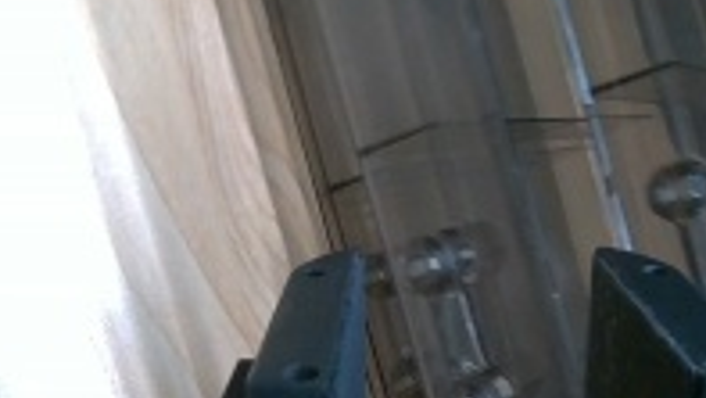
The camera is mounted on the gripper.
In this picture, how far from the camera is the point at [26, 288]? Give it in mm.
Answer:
approximately 133 mm
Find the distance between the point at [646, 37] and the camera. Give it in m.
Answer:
approximately 0.144 m
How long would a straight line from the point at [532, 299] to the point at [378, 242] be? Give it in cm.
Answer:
approximately 4.0 cm
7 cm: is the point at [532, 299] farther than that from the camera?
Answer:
yes
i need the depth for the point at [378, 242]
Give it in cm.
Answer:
approximately 18.1 cm
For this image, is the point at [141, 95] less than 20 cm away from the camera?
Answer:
yes
